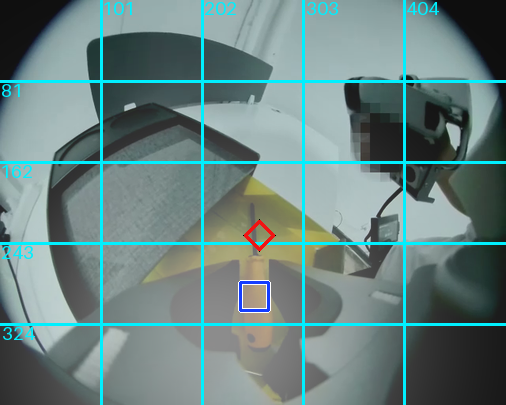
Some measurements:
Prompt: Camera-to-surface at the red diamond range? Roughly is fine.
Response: Looks like 15 cm.

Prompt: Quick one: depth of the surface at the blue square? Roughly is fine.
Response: Estimated at 10 cm.

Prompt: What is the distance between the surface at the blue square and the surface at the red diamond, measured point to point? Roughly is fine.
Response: approx 8 cm

